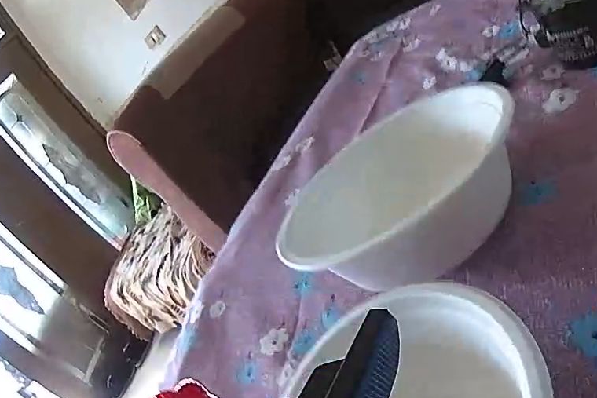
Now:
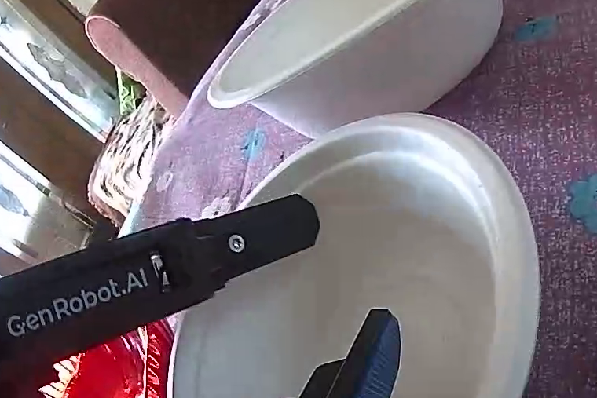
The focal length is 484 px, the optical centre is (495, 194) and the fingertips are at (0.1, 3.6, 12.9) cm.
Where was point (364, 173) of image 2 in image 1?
[412, 324]
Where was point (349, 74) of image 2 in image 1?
[401, 251]
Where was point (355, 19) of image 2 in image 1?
[401, 205]
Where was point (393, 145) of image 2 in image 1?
[434, 305]
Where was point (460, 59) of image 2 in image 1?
[483, 228]
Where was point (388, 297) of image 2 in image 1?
out of view
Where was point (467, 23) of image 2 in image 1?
[487, 198]
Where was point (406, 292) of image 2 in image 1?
out of view
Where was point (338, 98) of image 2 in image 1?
[389, 266]
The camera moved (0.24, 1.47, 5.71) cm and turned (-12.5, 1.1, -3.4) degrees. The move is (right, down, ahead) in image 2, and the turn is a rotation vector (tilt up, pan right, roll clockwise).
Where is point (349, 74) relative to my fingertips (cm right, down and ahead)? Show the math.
Match in image 1: (401, 251)
Lens distortion: too large to triangulate
Estimated depth: about 14.9 cm
Right of the camera: about -4.8 cm
Down from the camera: about -3.9 cm
Offset = (right, down, depth) - fingertips = (-4.8, -3.9, 14.9) - (0.1, 3.6, 12.9) = (-4.9, -7.5, 2.0) cm
Would the fingertips close on that exact spot? no
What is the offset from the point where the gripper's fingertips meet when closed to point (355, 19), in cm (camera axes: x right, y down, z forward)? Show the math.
Match in image 1: (401, 205)
Lens distortion: too large to triangulate
Estimated depth: about 23.7 cm
Right of the camera: about -7.5 cm
Down from the camera: about -9.3 cm
Offset = (right, down, depth) - fingertips = (-7.5, -9.3, 23.7) - (0.1, 3.6, 12.9) = (-7.6, -12.9, 10.8) cm
Would the fingertips close on that exact spot? no
